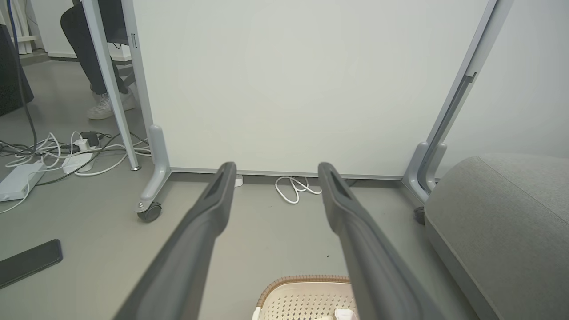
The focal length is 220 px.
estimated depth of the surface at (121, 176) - 845 mm
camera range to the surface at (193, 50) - 599 mm
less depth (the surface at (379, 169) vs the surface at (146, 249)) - The surface at (146, 249)
